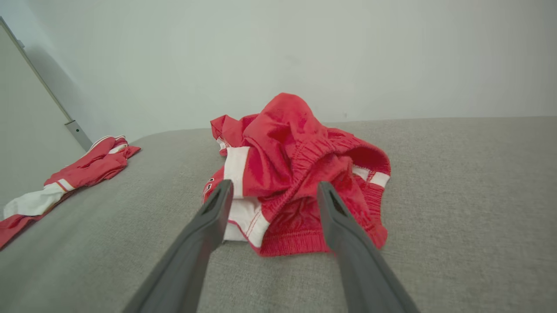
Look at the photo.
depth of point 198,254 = 2.8 in
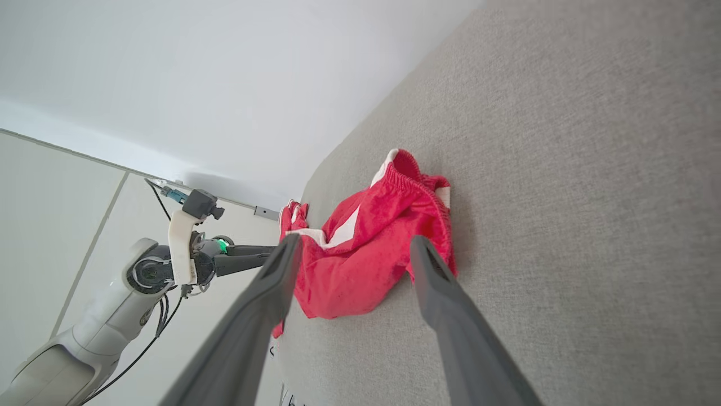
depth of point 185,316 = 36.3 in
